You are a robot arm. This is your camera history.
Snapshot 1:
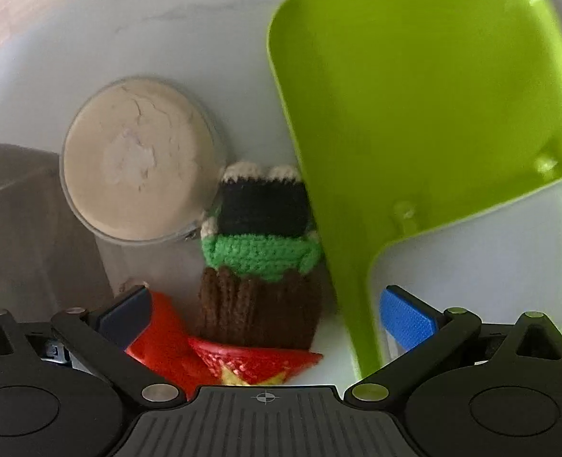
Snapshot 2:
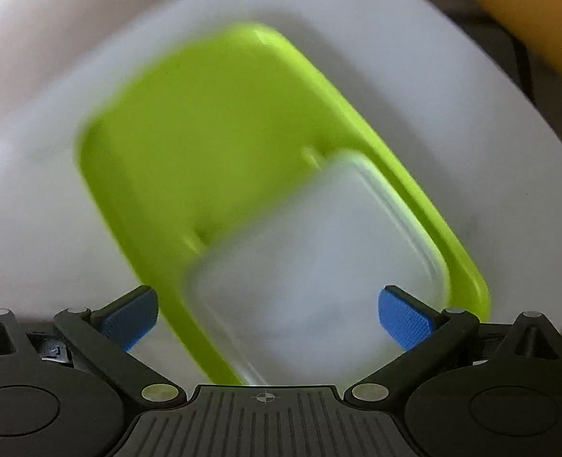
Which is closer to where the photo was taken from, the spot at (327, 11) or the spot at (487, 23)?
The spot at (327, 11)
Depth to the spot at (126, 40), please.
38.7 cm
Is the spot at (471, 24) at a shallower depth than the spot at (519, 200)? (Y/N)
N
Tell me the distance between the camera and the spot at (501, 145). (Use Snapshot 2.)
37.3 cm
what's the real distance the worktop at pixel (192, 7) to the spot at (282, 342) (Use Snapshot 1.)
22.6 cm
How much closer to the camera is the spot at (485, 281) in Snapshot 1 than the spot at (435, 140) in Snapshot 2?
15.0 cm
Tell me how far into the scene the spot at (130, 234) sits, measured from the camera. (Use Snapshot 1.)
19.7 cm
